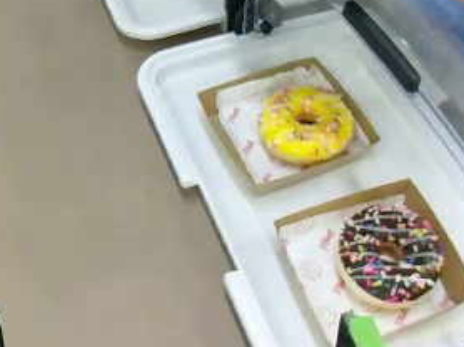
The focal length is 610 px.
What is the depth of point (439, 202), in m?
0.544
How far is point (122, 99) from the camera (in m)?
0.660
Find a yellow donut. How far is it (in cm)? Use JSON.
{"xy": [304, 122], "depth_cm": 59.4}
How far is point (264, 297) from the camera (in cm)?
50.4
